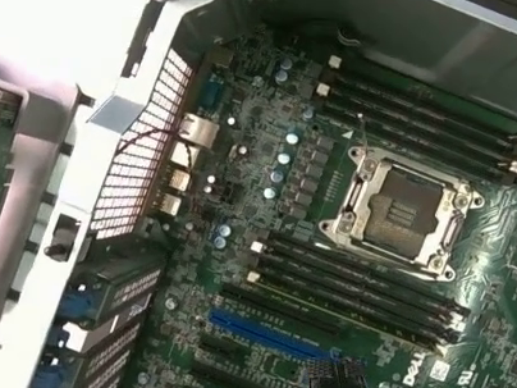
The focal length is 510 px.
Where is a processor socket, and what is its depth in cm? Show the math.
Location: (403, 210)
Edge pixels: (346, 193), (458, 233)
Span in pixels = √((458 - 346)² + (233 - 193)²) = 119 px
True span ≈ 8.4 cm
Distance from the camera = focal length · true span / span in pixels = 510 · 8.4 / 119 = 36.0 cm
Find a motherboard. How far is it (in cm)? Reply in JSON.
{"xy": [361, 217], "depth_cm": 35.4}
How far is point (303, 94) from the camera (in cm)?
35.4
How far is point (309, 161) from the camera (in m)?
0.36
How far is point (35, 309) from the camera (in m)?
0.21
